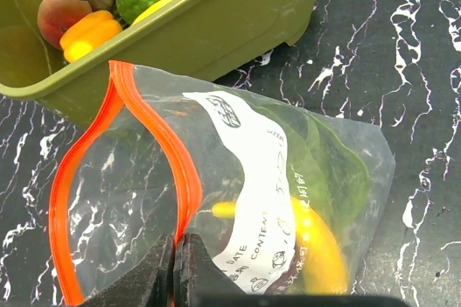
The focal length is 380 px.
(1) What lateral offset do the fingertips have to make up to be aligned with the glossy yellow bell pepper at x=97, y=27 (cm)? Return JSON. Use signs: + is right.
Solution: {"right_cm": -11.2}
(2) Is the arm lined up on the olive-green plastic tub at x=223, y=23, give or take 3 cm? Return JSON.
Solution: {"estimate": false}
(3) Along the approach axis only, how far from the fingertips to the olive-green plastic tub at x=223, y=23 (cm)? Return JSON.
Solution: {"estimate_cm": 29.3}
